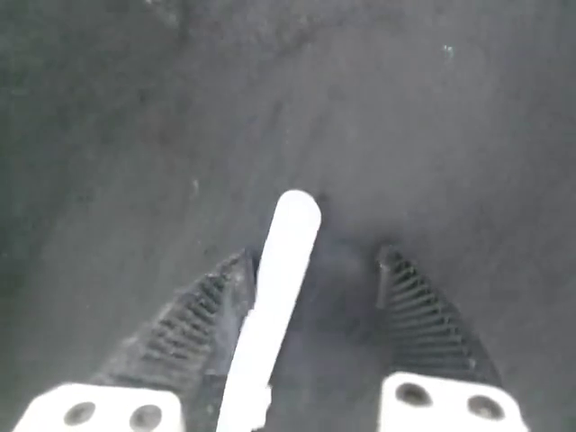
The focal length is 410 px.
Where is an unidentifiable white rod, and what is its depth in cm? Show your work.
Position in the image: (283, 271)
Edges: (252, 309), (289, 319)
Apparent size = sqrt((289 - 252)^2 + (319 - 309)^2) = 38 px
Physical size: about 1.2 cm
Depth = focal length * physical size / apparent size = 410 * 1.2 / 38 = 12.9 cm
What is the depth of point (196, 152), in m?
0.12
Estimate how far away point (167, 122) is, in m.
0.12
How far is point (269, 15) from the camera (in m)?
0.10
